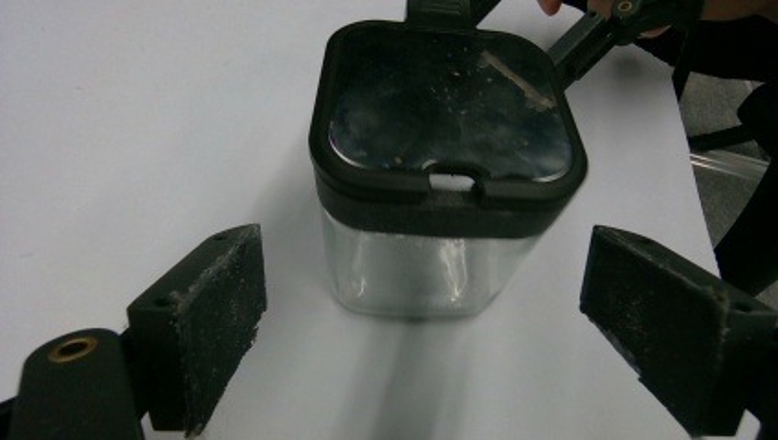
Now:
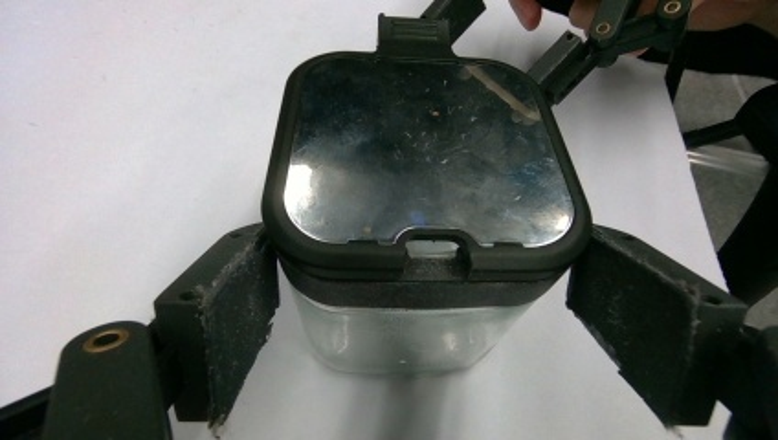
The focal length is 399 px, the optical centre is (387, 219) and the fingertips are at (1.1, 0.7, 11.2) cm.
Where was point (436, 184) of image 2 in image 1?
[456, 129]
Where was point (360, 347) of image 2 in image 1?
[380, 282]
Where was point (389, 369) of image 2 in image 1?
[404, 311]
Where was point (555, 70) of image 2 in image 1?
[577, 46]
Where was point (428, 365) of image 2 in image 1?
[438, 310]
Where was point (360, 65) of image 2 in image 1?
[392, 32]
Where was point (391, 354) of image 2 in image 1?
[407, 292]
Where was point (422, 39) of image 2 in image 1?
[446, 12]
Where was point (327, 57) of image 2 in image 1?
[363, 24]
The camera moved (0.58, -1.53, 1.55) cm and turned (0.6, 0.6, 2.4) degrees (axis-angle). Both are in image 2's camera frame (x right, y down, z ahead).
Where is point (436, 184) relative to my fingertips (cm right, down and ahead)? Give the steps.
In image 1: (456, 129)
Lens distortion: small
With the camera's turn undone = (456, 129) rotated by (-0.6, -0.6, -2.4) degrees = (448, 131)
Parallax in y = 131 − 184 = -53 px
Pixels from centre = 131 − 219 = -88 px
Depth = (focal length × move down − pixels from centre × move ahead) / parallax = (399 × (-1.53) − (-88) × 1.55) / (-53) = (-610.47 − (-136.4)) / (-53) = -474.07 / (-53) = 8.9 cm
Right of the camera = (x − centre x) × depth / focal length = (436 − 387) × 8.9 / 399 = 1.1 cm
Down from the camera = (y − centre y) × depth / focal length = (184 − 219) × 8.9 / 399 = -0.8 cm
From the fingertips = (right, down, depth) − fingertips = (1.1, -0.8, 8.9) − (1.1, 0.7, 11.2) = (0.0, -1.5, -2.3) cm
Between the fingers? no
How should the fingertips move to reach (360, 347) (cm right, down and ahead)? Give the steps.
In image 1: (380, 282)
Lens distortion: small
With the camera's turn undone = (380, 282) rotated by (-0.6, -0.6, -2.4) degrees = (379, 287)
Parallax in y = 287 − 347 = -60 px
Pixels from centre = 287 − 219 = 68 px
Depth = (focal length × move down − pixels from centre × move ahead) / parallax = (399 × (-1.53) − 68 × 1.55) / (-60) = (-610.47 − 105.4) / (-60) = -715.87 / (-60) = 11.9 cm
Right of the camera = (x − centre x) × depth / focal length = (360 − 387) × 11.9 / 399 = -0.8 cm
Down from the camera = (y − centre y) × depth / focal length = (347 − 219) × 11.9 / 399 = 3.8 cm
From the fingertips = (right, down, depth) − fingertips = (-0.8, 3.8, 11.9) − (1.1, 0.7, 11.2) = (-1.9, 3.1, 0.7) cm
Between the fingers? no
